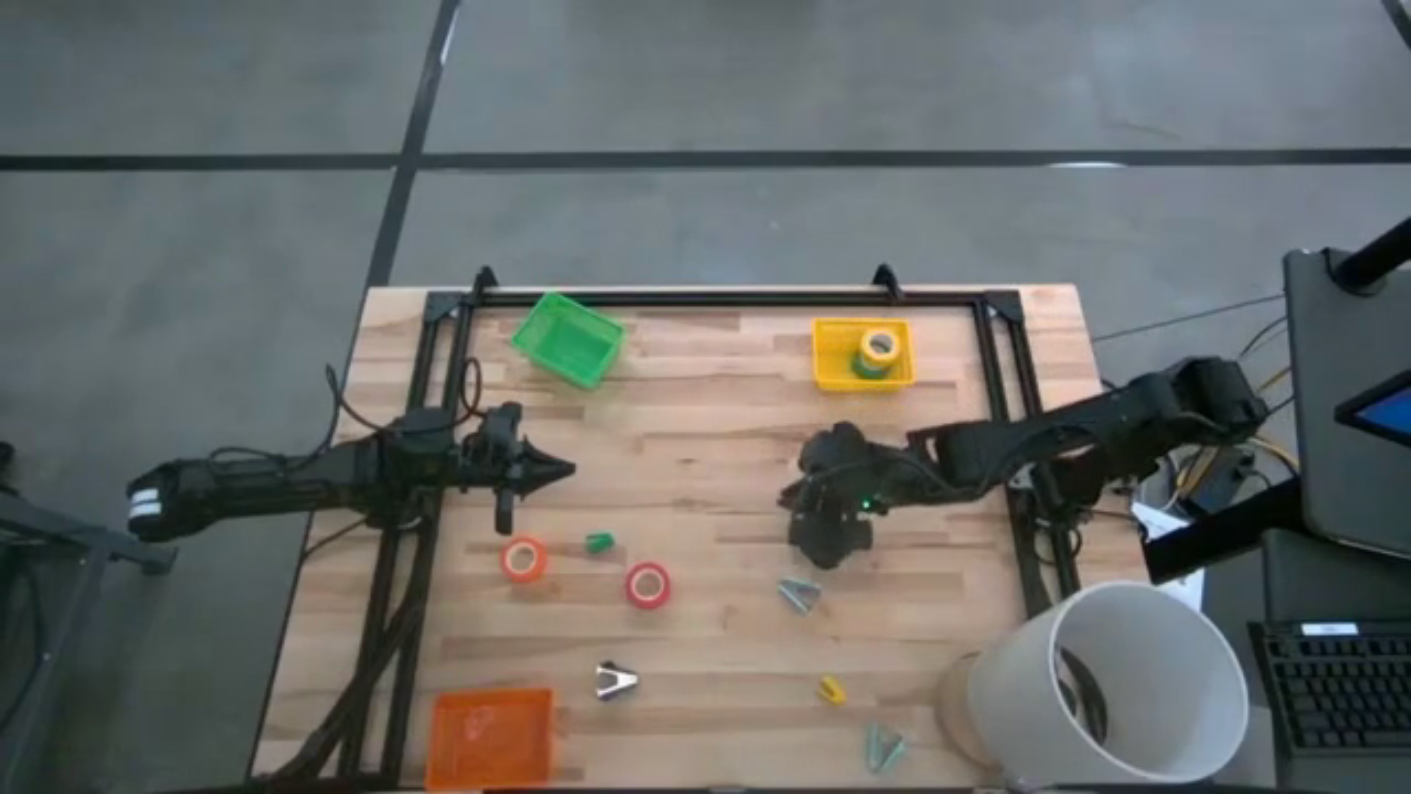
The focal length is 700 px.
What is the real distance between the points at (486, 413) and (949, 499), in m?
0.560
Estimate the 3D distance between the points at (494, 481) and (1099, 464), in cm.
74.5
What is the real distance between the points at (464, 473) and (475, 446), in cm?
3.6
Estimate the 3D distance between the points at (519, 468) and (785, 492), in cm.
34.6
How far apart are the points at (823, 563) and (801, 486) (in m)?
0.116
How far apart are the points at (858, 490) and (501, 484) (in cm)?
45.8
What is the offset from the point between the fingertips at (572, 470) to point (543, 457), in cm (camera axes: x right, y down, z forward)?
-3.6, -1.9, -1.4
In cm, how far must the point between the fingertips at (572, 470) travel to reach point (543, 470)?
4.3
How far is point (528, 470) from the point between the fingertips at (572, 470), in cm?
6.8
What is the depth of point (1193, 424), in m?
0.663
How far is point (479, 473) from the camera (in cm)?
89.3
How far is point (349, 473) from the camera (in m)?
0.845
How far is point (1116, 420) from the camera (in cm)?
67.5
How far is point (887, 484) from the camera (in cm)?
71.0
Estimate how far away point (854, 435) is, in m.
0.889
